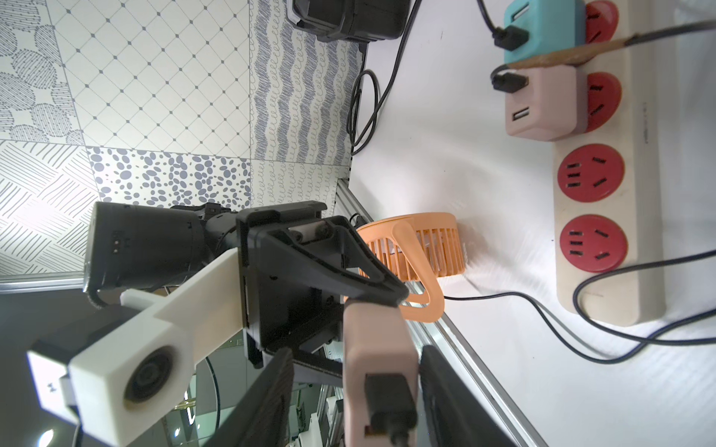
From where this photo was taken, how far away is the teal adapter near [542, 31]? 16 cm
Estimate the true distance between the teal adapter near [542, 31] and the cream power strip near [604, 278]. 15 cm
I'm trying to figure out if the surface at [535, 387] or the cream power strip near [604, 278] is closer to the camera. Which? the cream power strip near [604, 278]
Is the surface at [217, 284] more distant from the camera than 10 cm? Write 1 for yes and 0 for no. 1
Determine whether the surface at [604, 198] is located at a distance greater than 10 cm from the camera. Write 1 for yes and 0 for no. 1
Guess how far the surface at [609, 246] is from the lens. 16 cm
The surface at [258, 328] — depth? 15 cm
